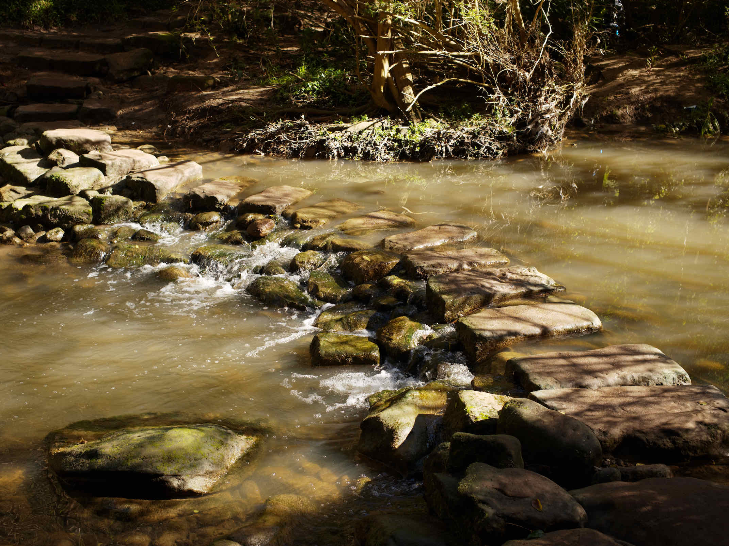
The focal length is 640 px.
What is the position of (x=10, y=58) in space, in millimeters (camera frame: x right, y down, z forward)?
(-7334, -4445, 12983)

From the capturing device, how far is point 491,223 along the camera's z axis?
21.8 feet

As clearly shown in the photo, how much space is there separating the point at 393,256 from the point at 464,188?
104 inches

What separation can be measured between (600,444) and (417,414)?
973mm

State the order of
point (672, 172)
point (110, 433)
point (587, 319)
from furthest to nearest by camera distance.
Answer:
point (672, 172) → point (587, 319) → point (110, 433)

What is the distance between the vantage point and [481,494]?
238cm

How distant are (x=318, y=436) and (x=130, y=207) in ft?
16.2

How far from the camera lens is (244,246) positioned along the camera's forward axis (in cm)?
657

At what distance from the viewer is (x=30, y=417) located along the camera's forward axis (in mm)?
3890

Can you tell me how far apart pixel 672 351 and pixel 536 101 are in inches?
246

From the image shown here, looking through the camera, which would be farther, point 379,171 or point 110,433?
point 379,171

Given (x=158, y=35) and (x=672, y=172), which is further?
(x=158, y=35)

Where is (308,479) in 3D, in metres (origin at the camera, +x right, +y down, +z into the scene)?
(-0.29, 1.07, 3.29)

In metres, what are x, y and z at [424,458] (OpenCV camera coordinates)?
(0.30, 0.95, 3.26)

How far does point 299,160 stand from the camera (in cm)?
964

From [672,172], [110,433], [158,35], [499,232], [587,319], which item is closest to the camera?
[110,433]

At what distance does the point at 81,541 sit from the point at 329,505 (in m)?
1.13

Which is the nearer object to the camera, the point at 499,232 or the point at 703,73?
the point at 499,232

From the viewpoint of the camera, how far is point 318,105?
35.3ft

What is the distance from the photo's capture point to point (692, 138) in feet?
33.0

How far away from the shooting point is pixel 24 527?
291 centimetres

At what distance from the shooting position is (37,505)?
3.07 m

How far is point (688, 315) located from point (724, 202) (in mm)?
3074
